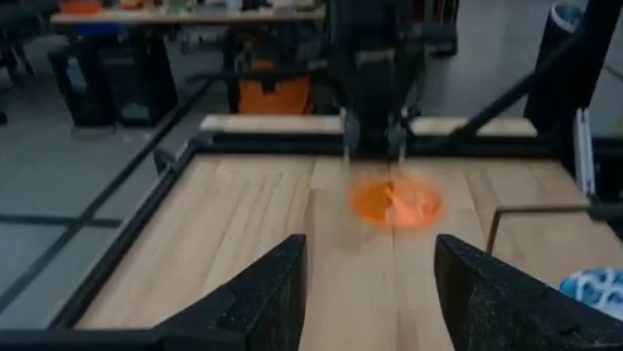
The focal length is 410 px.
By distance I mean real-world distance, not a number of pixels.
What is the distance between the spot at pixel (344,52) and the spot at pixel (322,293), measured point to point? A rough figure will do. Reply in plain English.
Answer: That's roughly 297 millimetres.
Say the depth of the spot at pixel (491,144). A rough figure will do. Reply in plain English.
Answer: The spot at pixel (491,144) sits about 796 millimetres away.
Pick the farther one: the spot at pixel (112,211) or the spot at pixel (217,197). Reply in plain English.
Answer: the spot at pixel (112,211)
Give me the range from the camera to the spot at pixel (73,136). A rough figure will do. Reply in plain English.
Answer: The spot at pixel (73,136) sits about 2952 millimetres away.
